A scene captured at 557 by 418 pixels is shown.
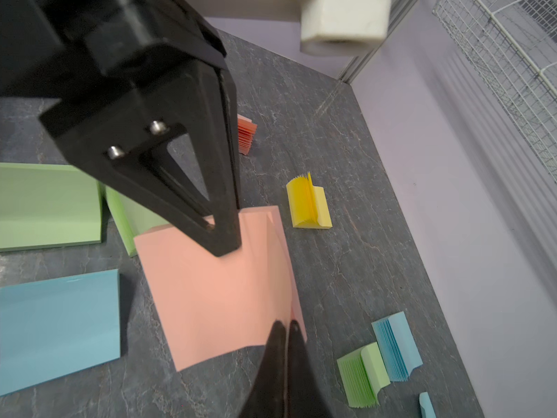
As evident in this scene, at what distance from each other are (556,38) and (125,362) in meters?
0.726

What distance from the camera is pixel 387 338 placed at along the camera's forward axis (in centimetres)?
36.8

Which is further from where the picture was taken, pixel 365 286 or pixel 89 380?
pixel 365 286

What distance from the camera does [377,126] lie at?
643 millimetres

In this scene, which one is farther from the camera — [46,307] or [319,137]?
[319,137]

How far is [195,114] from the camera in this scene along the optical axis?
8.0 cm

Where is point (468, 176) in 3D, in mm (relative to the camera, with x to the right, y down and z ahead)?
(388, -63, 470)

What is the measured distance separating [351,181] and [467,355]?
1.247 ft

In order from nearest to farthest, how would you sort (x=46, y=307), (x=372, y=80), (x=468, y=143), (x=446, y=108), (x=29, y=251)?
1. (x=46, y=307)
2. (x=29, y=251)
3. (x=468, y=143)
4. (x=446, y=108)
5. (x=372, y=80)

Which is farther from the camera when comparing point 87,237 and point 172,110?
point 87,237

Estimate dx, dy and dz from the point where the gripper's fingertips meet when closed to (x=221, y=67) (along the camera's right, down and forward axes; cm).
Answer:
(-2.6, -10.3, 0.0)

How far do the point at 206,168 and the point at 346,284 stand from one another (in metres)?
0.362

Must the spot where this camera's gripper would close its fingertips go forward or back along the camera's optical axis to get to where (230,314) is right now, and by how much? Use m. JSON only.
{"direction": "forward", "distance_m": 0.031}

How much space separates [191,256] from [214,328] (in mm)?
40

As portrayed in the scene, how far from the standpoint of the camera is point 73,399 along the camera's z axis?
207mm

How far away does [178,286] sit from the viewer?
0.119 m

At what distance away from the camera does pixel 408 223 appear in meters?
0.554

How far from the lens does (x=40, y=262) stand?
23.0cm

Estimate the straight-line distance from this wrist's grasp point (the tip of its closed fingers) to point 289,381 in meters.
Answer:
0.030

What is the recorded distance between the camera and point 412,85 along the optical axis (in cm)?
57.5

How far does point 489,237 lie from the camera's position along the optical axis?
0.436m

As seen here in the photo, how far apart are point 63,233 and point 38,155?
9.5 cm

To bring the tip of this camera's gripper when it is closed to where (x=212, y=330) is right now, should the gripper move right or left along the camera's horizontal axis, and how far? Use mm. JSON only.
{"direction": "left", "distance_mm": 37}

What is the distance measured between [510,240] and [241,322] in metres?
0.522

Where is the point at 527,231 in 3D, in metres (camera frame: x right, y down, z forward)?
(0.430, 0.035, 0.397)

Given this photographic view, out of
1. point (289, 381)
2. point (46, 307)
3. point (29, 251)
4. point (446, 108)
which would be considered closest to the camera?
point (289, 381)

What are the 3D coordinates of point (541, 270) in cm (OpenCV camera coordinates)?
(43.4, 9.4, 37.9)
